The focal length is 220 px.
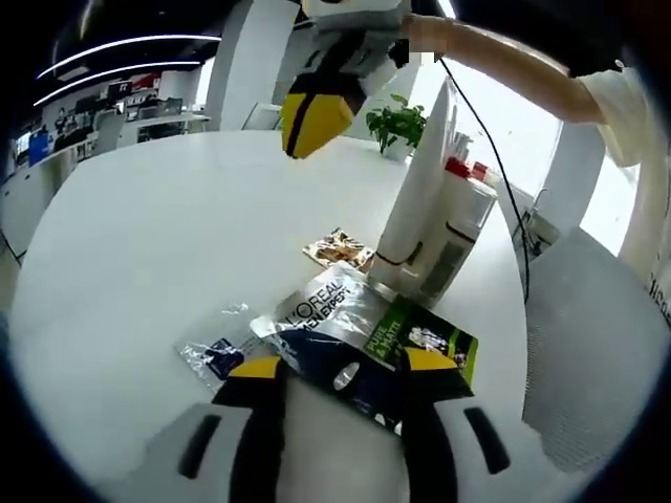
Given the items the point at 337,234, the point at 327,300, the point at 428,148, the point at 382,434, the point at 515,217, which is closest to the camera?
the point at 382,434

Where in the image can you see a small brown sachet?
(338, 249)

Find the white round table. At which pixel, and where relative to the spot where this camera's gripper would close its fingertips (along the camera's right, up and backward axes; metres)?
(157, 232), offset (-0.202, 0.071, -0.061)

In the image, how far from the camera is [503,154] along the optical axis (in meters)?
1.698

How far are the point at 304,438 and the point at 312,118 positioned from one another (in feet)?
0.615

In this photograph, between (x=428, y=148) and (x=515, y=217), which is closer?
(x=428, y=148)

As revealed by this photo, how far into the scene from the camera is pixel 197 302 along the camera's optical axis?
139 mm

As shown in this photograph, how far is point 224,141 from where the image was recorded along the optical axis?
619 millimetres

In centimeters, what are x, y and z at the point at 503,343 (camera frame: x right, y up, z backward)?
(17.4, -9.9, -17.2)

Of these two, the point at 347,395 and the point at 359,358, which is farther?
the point at 359,358

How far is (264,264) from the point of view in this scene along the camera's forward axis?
0.635 feet

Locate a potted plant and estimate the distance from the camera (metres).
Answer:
(397, 124), 0.873 metres

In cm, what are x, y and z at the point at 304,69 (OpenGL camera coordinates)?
(-2.8, 14.2, -13.0)

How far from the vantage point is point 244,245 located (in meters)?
0.208

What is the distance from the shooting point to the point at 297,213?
0.290 meters

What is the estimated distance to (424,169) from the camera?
0.140 meters

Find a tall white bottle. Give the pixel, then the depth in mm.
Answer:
(425, 200), 150 mm

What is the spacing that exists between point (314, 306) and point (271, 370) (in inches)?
3.15

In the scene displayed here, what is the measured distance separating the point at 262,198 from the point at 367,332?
0.242 meters

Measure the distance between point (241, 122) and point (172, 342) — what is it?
9.731ft

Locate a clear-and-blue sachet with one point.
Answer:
(215,351)

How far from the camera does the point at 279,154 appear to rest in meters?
0.561

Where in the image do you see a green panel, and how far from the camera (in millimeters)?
(394,328), 162 millimeters
